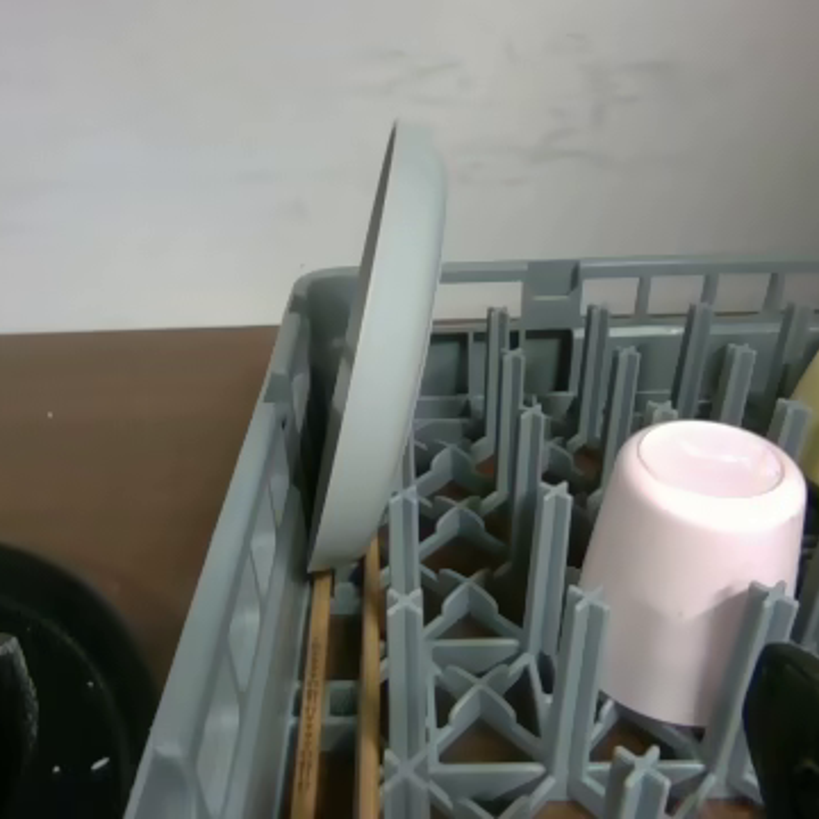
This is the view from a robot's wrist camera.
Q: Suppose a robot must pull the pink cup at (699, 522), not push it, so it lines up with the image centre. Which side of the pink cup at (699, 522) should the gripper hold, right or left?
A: left
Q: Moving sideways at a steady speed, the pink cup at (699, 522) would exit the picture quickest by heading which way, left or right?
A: right
